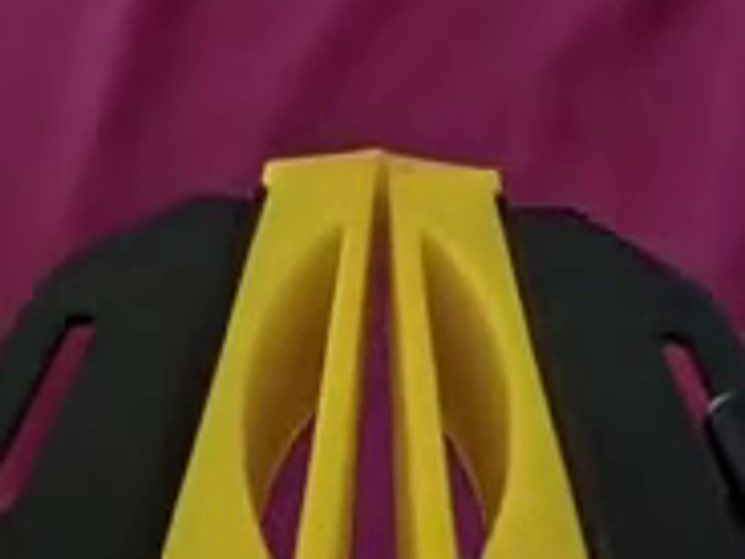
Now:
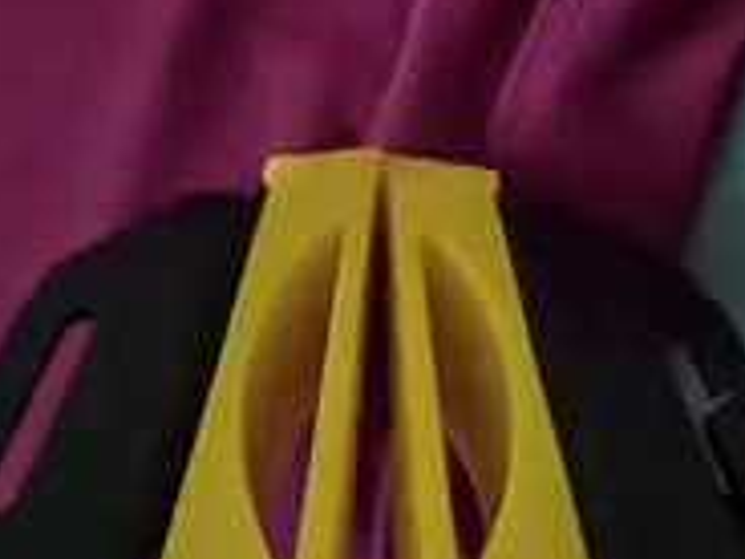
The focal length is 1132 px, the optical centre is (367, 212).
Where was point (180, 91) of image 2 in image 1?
[584, 143]
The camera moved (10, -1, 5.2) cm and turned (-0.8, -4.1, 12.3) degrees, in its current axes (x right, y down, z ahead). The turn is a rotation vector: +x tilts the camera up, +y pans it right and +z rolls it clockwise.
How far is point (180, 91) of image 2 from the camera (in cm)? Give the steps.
Same point in image 1: (584, 143)
Lens distortion: small
With the camera's turn undone = (584, 143) rotated by (0.8, 4.1, -12.3) degrees = (647, 72)
Shift in x = 647 - 180 = 467 px
Pixels from centre = 647 - 367 = 280 px
Depth = (focal length * move right - pixels from centre * move ahead) / shift = (1132 * 10 - 280 * 5.2) / 467 = (11320 - 1456) / 467 = 9864 / 467 = 21.1 cm
